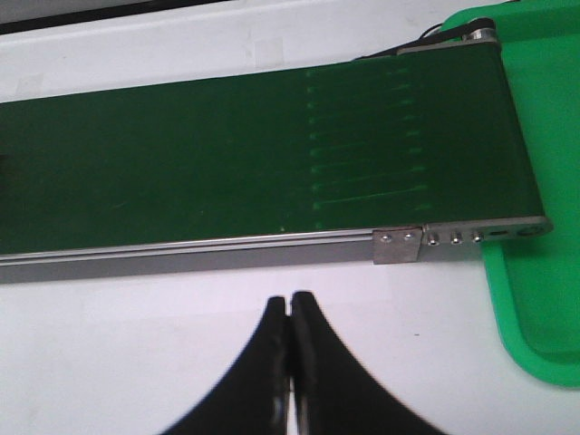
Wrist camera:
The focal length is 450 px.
### State whether the green plastic tray @ (532, 274) appears left or right of the gripper.
Hmm, right.

### how much further does the gripper need to advance to be level with the green plastic tray @ (532, 274)
Around 20.3 cm to go.

